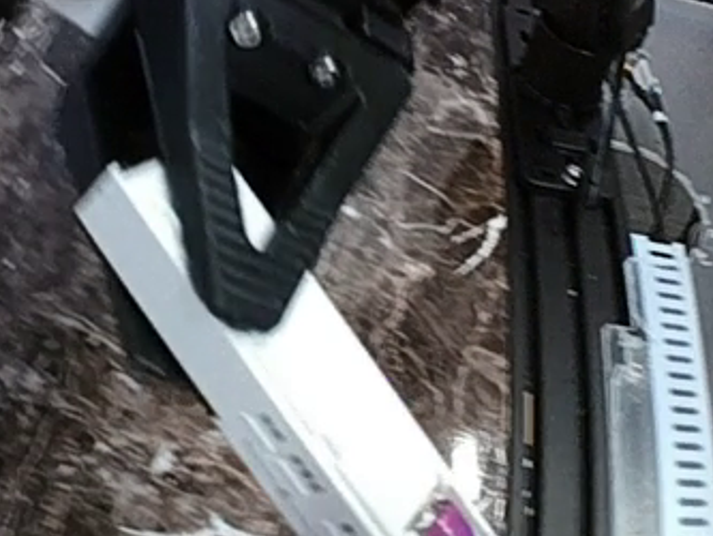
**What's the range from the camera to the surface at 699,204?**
The depth is 48.4 cm.

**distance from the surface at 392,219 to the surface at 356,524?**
The distance is about 31.3 cm.

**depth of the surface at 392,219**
Looks like 43.9 cm.

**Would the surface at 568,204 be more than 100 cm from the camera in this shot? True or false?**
False.

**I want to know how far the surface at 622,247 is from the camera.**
About 45.5 cm.

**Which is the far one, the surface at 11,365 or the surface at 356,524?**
The surface at 11,365.

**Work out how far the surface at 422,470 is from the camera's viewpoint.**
That's 15.1 cm.

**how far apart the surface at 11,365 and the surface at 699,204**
Approximately 45.2 cm.

